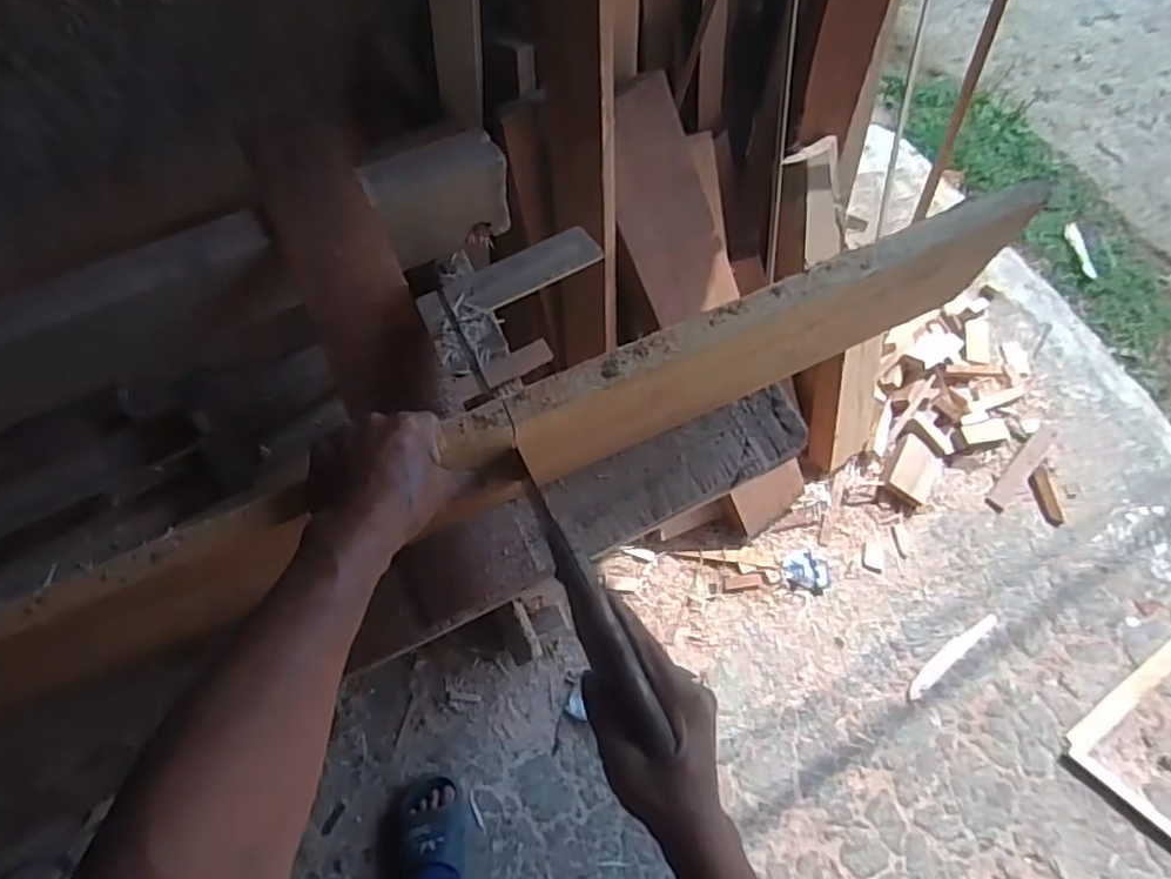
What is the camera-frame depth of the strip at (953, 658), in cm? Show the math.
Edges: (906, 695), (994, 614)
True size parallel to the image plane ≈ 22.8 cm
Apparent size = √((994 - 906)² + (695 - 614)²) = 120 px
Focal length ≈ 680 px
Distance = focal length · true size / apparent size = 680 · 22.8 / 120 = 129.2 cm
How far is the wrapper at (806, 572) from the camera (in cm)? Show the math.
Edges: (782, 572), (830, 572)
True size parallel to the image plane ≈ 9.4 cm
Apparent size = 830 - 782 = 48 px
Distance = focal length · true size / apparent size = 680 · 9.4 / 48 = 133.2 cm
